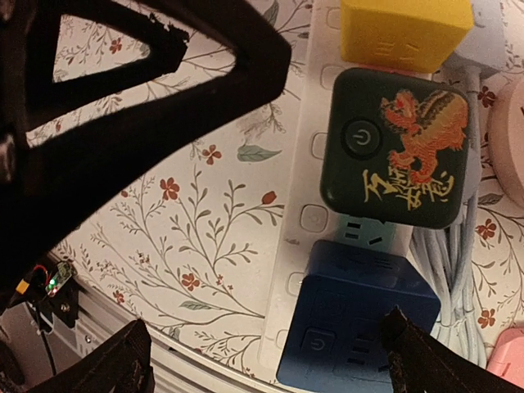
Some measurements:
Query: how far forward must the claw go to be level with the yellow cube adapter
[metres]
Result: 0.060 meters
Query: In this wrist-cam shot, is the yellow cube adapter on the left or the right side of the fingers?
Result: right
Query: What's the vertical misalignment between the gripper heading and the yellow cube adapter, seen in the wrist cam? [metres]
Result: up: 0.110 meters
